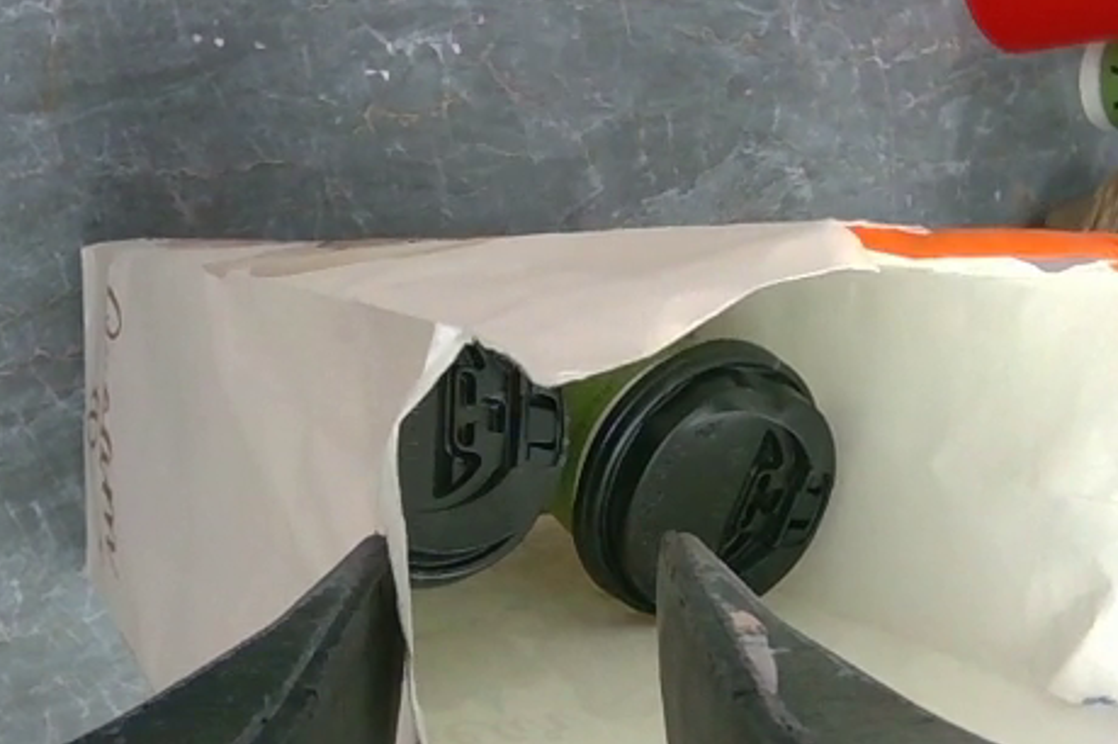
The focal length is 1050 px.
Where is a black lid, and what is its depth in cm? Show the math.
Pixel: (708, 465)
Edges: (619, 597), (790, 369)
Size in the image = √((790 − 619)² + (597 − 369)²) = 285 px
Physical size ≈ 8.7 cm
Depth = focal length × physical size / size in the image = 1050 × 8.7 / 285 = 32.1 cm
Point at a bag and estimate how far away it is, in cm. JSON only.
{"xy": [1043, 575], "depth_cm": 30.0}
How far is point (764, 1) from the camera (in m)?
0.474
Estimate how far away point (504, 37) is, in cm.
41.1
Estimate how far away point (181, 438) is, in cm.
25.1
